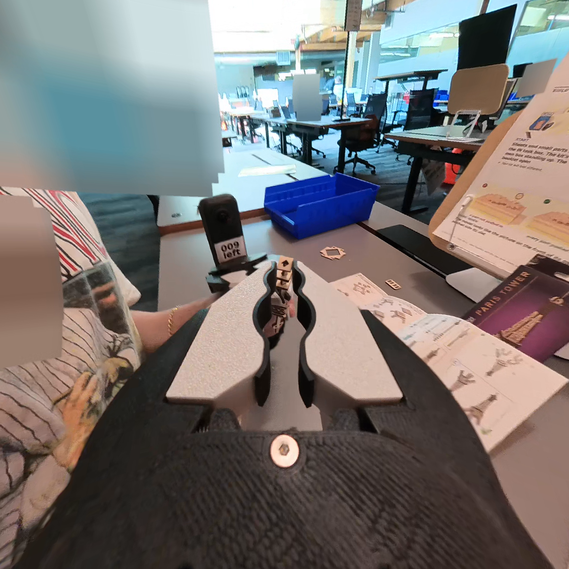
Prompt: What distance separates the point at (277, 9) from the camera?
1. 478.7 centimeters 2. 900.3 centimeters 3. 135.4 centimeters 4. 254.6 centimeters
Response: 1

Prompt: Is the grey table at (191, 261) in excess of 26 centimeters from the lens?
1. Yes 2. No
Response: 1

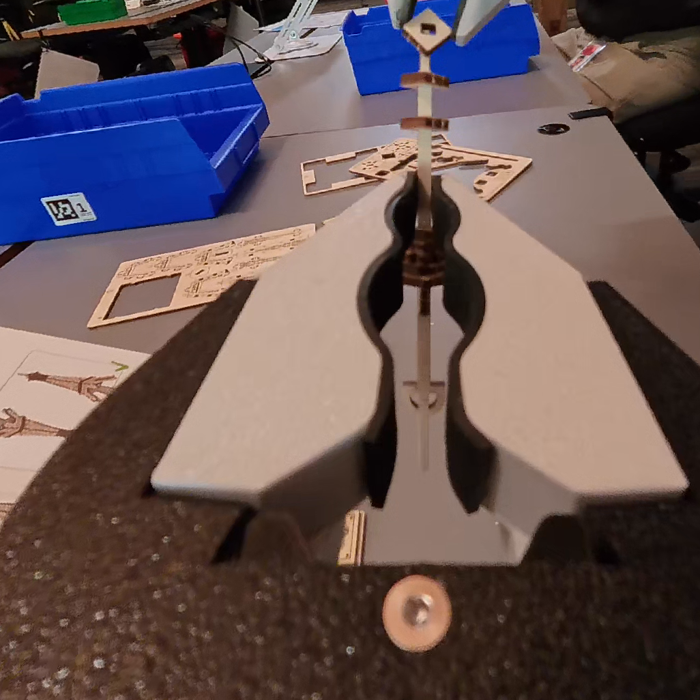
Prompt: What distance separates the desk at (582, 219) from the camera?
1. 22.4 centimeters 2. 40.0 centimeters
Response: 2

Prompt: Is the square washer at (427, 35) in excess of 6.8 centimeters from the lens?
1. Yes 2. No
Response: 1

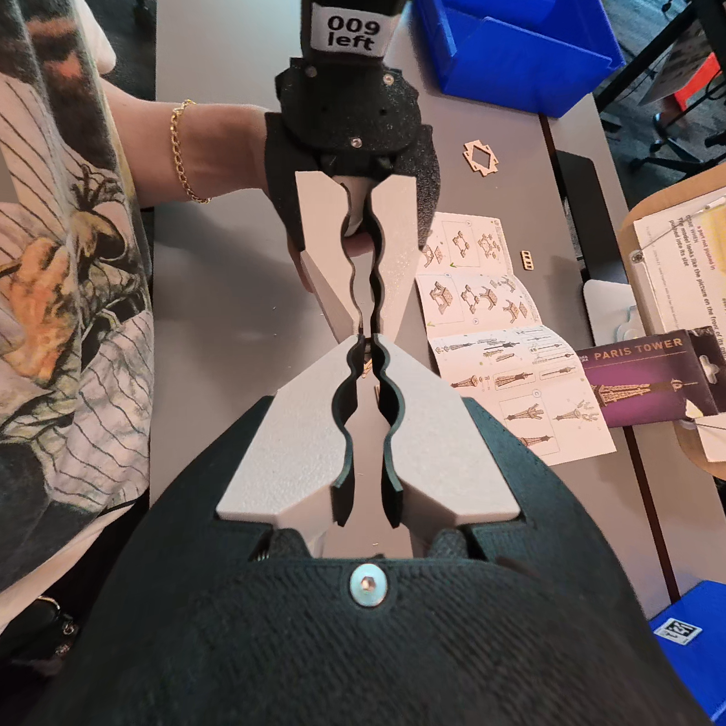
Prompt: What distance separates the point at (322, 174) from the camera?
1. 16.0 centimeters 2. 8.6 centimeters
Response: 1

Prompt: Is the point at (171, 549) in excess of 3.6 centimeters from the lens?
1. Yes 2. No
Response: 1

